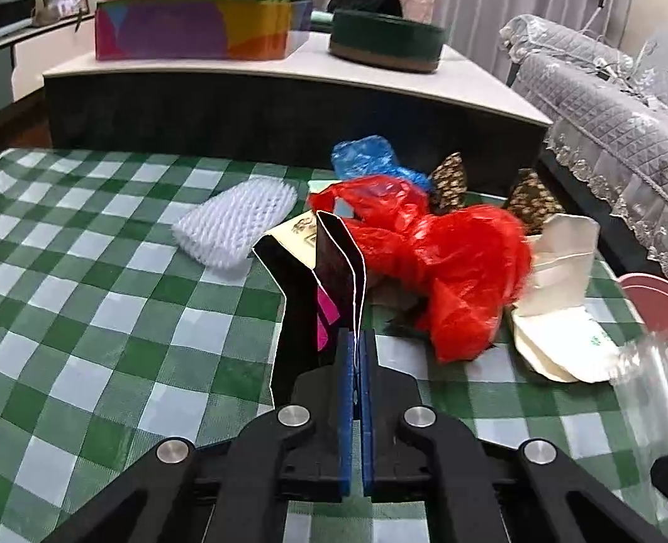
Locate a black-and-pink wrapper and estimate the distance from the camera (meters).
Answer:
(321, 286), 0.138 meters

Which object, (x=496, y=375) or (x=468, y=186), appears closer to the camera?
(x=496, y=375)

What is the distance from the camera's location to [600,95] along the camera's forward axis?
0.86m

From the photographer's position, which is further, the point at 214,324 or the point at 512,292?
the point at 214,324

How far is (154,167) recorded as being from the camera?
1.175ft

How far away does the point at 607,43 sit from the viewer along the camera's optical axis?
155.8 cm

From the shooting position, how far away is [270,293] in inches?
10.03

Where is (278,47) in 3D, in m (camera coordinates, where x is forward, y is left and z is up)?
(0.360, 0.063, 0.236)

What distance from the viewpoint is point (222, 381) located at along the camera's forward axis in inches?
7.89

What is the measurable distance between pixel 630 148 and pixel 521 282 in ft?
2.93

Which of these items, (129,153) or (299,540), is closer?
(299,540)

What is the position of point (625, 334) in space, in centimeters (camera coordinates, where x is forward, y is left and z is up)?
(25.2, -24.0, -5.8)

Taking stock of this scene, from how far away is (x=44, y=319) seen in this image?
0.20 metres

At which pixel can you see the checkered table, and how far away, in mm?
(43, 286), 223 mm

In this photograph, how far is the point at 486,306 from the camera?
186 millimetres

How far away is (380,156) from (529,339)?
0.17m

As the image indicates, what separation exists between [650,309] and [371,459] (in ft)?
1.72

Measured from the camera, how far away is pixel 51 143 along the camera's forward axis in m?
0.38

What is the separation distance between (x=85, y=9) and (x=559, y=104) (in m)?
2.03
